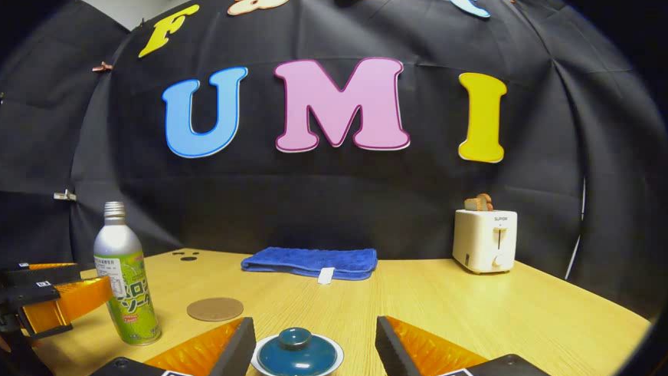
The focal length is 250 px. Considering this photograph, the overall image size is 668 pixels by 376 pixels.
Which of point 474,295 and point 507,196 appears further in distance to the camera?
point 507,196

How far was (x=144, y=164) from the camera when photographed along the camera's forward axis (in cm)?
70.6

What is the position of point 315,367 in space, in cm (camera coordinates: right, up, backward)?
(-1.1, -15.0, -13.7)

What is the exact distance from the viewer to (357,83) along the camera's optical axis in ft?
2.103

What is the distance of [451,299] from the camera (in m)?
0.368

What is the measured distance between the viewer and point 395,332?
0.112 m

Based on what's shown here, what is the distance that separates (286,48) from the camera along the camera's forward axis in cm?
64.4

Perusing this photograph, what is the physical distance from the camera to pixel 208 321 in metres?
0.273

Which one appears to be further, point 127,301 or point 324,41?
point 324,41

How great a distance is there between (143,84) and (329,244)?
98.6 centimetres

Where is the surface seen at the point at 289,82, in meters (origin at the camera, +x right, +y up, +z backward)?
(-0.123, 0.353, -0.649)

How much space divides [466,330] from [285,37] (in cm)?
92.7

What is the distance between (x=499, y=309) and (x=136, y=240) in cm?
52.7

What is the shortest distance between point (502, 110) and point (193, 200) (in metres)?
1.047

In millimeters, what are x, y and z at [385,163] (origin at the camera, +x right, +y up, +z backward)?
(146, 81, -678)

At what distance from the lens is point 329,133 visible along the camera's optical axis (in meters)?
0.669

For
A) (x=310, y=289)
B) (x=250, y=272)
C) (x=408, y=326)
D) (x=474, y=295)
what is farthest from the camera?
(x=250, y=272)

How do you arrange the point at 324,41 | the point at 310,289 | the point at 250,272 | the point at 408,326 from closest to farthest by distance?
the point at 408,326, the point at 310,289, the point at 250,272, the point at 324,41

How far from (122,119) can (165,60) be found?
12.47 inches

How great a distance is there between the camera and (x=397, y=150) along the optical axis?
668 millimetres

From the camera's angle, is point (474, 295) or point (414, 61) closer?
point (474, 295)

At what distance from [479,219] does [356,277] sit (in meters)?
0.336

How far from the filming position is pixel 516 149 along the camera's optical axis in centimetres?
60.1
